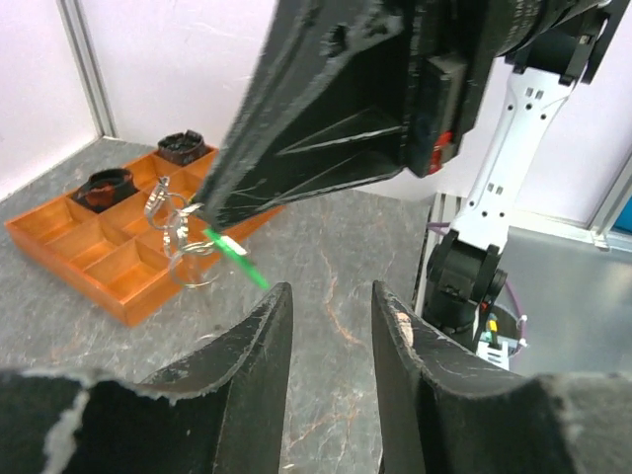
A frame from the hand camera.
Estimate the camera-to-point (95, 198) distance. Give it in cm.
64.7 cm.
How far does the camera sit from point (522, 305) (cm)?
61.0 cm.
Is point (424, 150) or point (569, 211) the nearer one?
Point (424, 150).
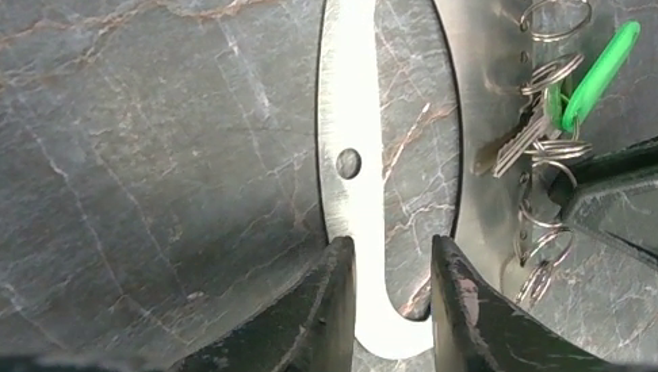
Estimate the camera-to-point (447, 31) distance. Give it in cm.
16.7 cm.
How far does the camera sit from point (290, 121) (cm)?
14.4 cm.
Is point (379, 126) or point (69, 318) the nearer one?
Point (69, 318).
